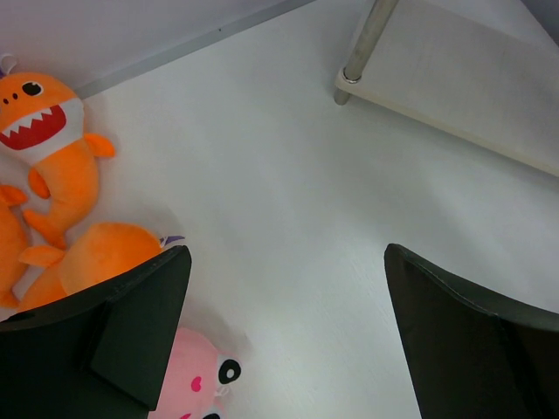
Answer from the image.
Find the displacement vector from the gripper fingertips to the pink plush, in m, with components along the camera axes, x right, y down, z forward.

(-0.097, 0.162, 0.232)

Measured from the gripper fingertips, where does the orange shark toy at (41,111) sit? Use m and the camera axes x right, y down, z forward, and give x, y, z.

(-0.298, -0.140, 0.264)

